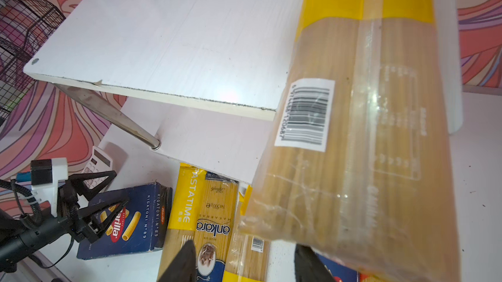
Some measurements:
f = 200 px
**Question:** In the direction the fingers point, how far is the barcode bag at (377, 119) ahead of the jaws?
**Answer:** That'd be 1.1 in.

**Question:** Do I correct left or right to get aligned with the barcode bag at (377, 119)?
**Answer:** Going by the photo, right.

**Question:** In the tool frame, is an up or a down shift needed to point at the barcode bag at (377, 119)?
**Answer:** Go up.

